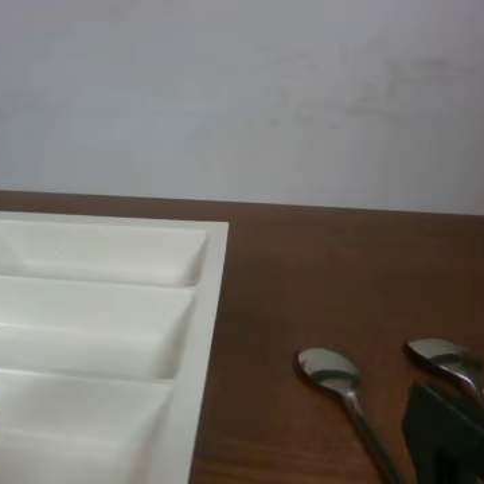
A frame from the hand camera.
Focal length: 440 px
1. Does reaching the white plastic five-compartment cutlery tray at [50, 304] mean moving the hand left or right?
left
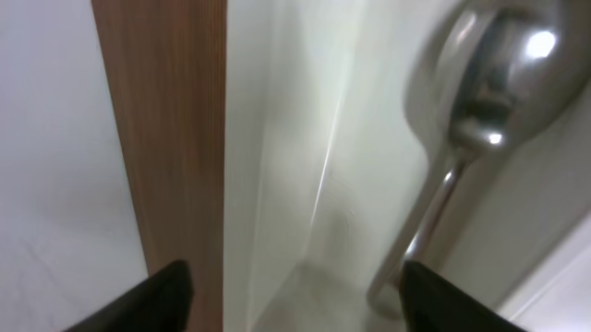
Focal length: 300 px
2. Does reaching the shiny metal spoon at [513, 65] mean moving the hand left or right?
right
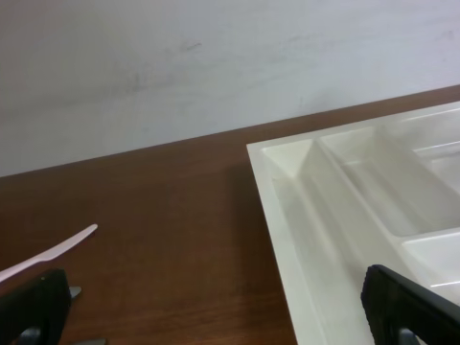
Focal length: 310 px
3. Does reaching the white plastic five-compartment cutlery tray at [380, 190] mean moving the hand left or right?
right
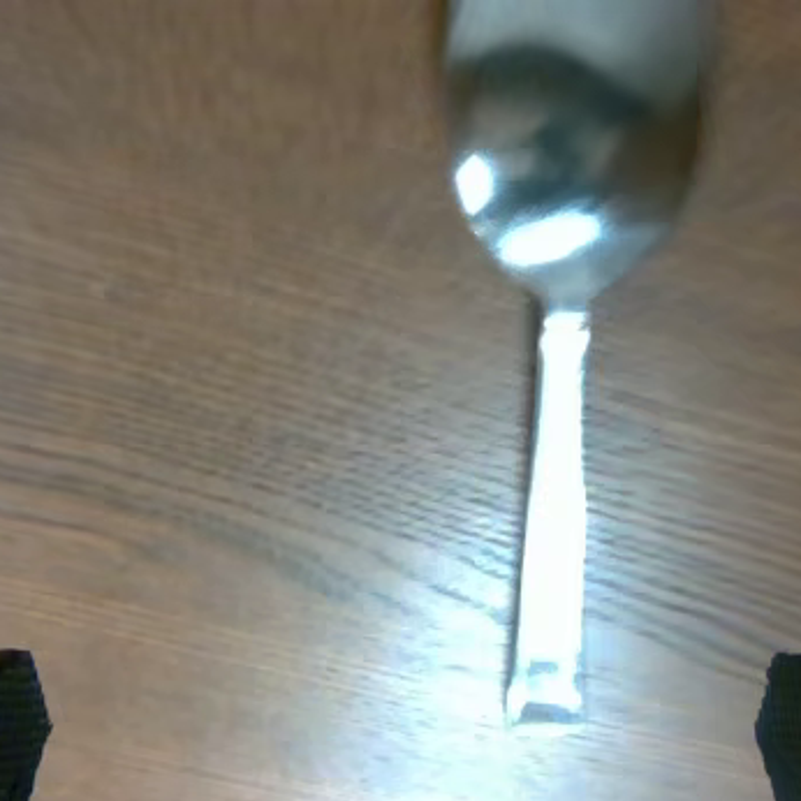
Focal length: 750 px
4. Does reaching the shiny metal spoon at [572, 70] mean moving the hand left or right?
right
